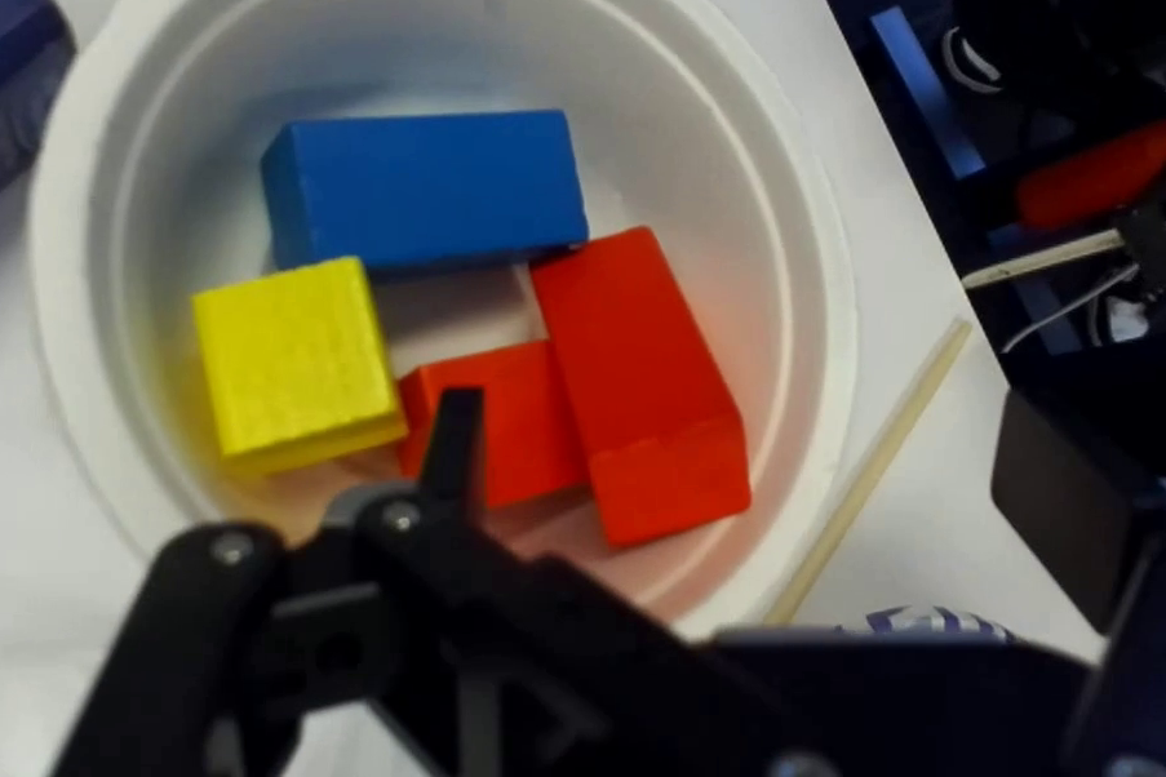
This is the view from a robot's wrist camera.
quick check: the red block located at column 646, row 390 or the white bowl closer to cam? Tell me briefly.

That would be the white bowl.

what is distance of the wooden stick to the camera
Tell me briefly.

271mm from the camera.

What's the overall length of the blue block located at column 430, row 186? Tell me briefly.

It comes to about 65mm.

